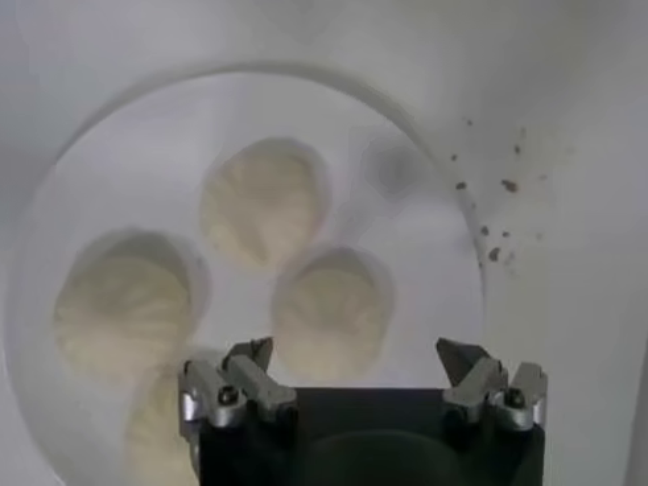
Input: How much distance separates the camera from the point at (532, 320)?
Output: 34.7 cm
Input: Camera-to-point at (305, 198) range?
Output: 31.5 cm
Input: distance camera the point at (508, 164)
Output: 34.6 cm
Input: the point at (153, 288) vs the point at (334, 460), which is further away
Output: the point at (153, 288)
Input: What's the distance between the point at (334, 460) and the point at (541, 297)?
Output: 28.3 cm
